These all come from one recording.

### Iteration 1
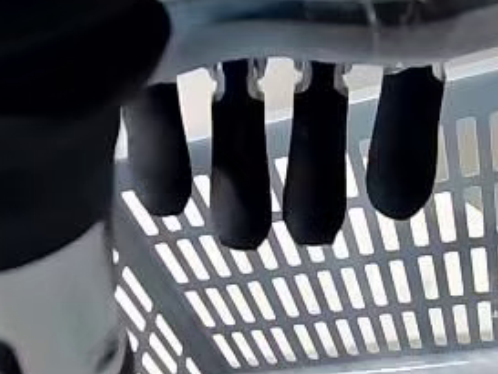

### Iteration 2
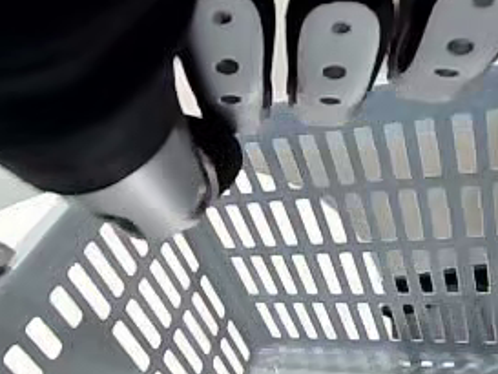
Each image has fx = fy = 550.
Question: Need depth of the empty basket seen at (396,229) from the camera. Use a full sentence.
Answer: Measured from the camera, the empty basket seen at (396,229) is 29.2 cm away.

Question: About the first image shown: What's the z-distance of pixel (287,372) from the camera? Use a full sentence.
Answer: The depth at pixel (287,372) is 41.5 cm.

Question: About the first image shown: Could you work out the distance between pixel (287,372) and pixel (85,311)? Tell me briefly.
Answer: Straight-line distance, pixel (287,372) to pixel (85,311): 36.3 cm.

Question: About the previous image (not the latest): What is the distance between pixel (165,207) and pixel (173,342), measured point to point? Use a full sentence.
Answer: As the crow flies, pixel (165,207) to pixel (173,342) is 25.4 cm.

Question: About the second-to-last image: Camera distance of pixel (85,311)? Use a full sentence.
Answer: Pixel (85,311) has a depth from the camera of 7.5 cm.

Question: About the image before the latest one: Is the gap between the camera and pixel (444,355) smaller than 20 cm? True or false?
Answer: false

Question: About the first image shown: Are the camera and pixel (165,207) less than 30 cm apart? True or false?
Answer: true

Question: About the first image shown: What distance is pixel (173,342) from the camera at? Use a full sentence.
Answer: The photo places pixel (173,342) at a depth of 38.0 cm.

